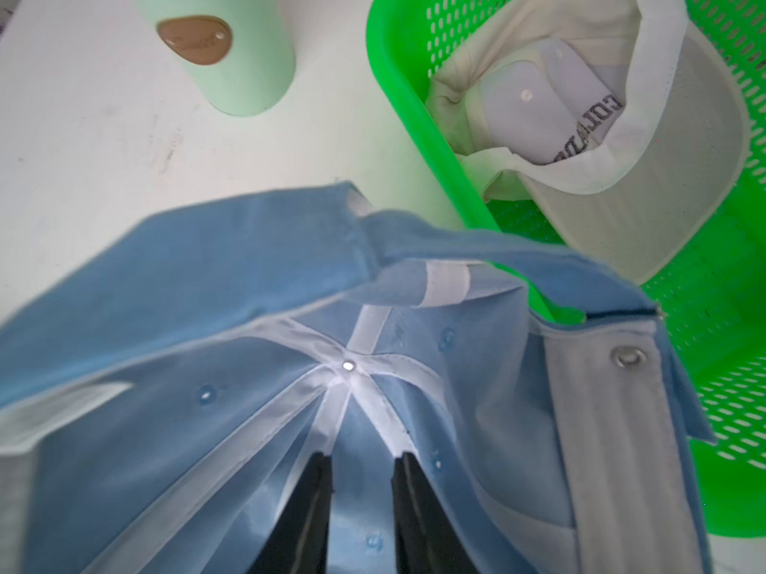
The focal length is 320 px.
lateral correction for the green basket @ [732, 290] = Right
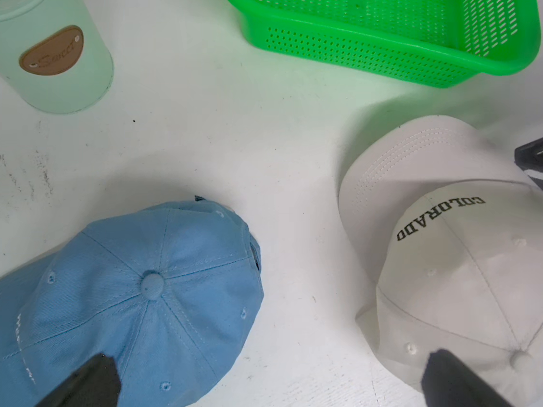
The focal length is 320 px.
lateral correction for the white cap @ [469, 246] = Right
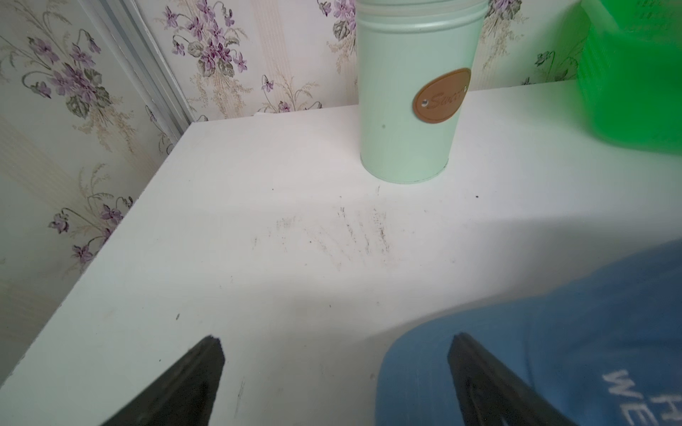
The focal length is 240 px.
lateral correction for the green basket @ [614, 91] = Right
